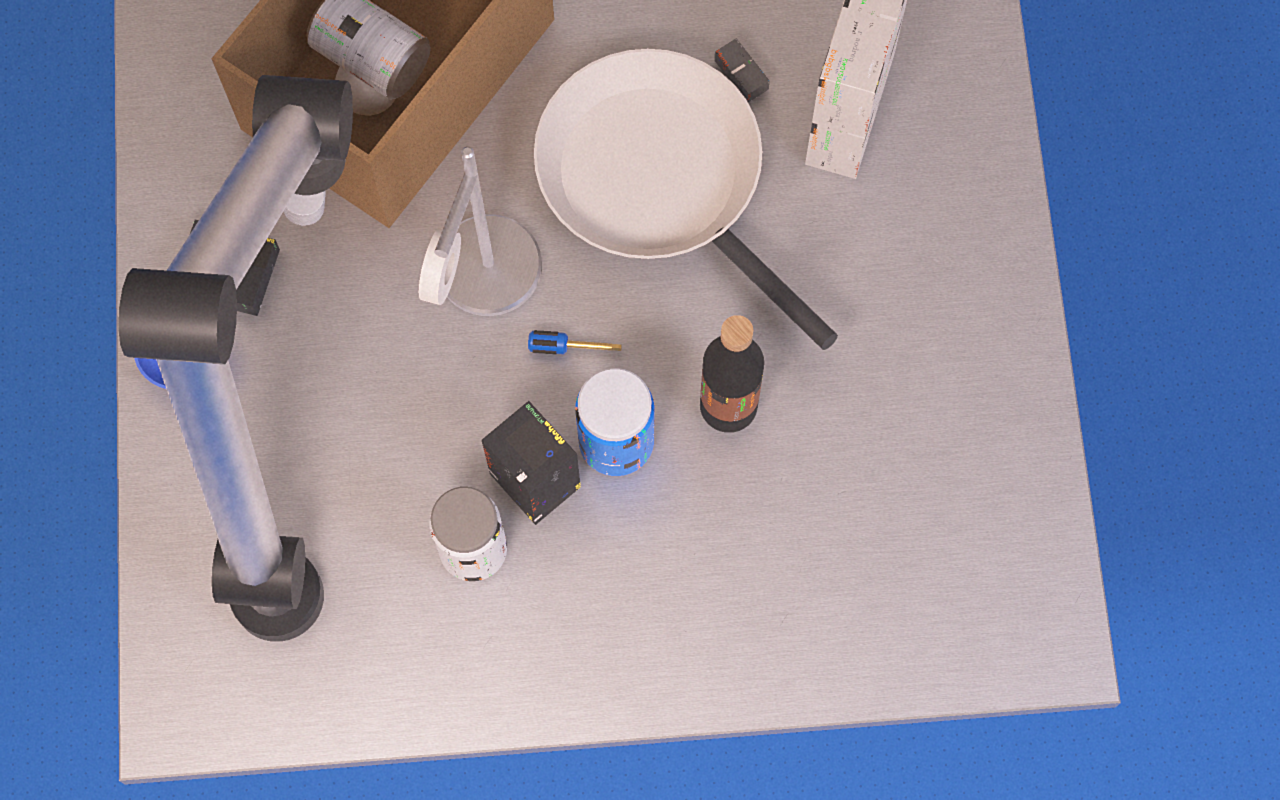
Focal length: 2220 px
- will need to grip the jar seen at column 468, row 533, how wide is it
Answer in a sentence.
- The width of the jar seen at column 468, row 533 is 0.07 m.
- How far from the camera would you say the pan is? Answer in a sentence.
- The distance between the camera and the pan comes out to 2.37 m.
